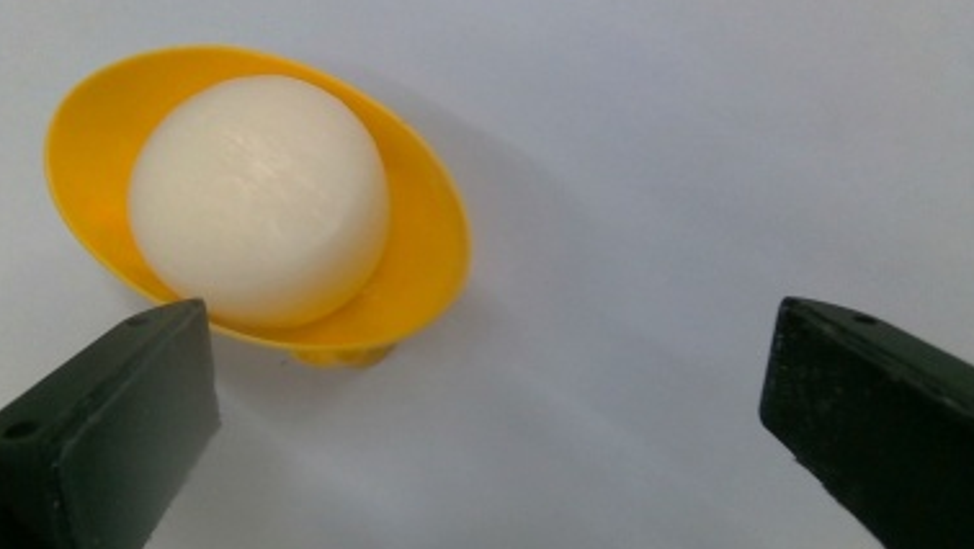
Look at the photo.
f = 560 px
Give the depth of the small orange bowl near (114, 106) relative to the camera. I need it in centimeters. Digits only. 16.0
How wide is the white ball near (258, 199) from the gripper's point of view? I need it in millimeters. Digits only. 68
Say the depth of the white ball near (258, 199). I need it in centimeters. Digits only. 14.0
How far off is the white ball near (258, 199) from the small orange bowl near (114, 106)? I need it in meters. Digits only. 0.059
